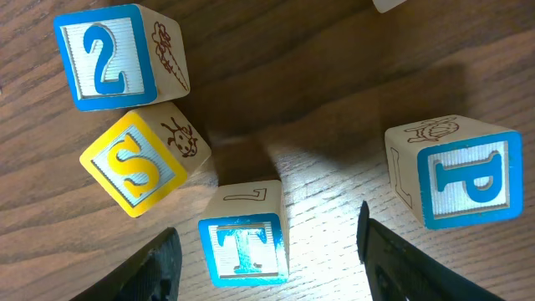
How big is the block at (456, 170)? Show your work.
Actual size ≈ 4.2 cm
Endpoints: (450, 115), (463, 225)
Size in the image = sqrt((463 - 450)^2 + (225 - 115)^2) = 111 px
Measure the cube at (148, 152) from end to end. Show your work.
Actual size ≈ 4.1 cm
Endpoints: (106, 190), (186, 120)
Size in the image = sqrt((186 - 106)^2 + (190 - 120)^2) = 106 px
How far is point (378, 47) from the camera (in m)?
0.106
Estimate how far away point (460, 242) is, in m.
0.124
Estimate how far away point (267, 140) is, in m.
0.120
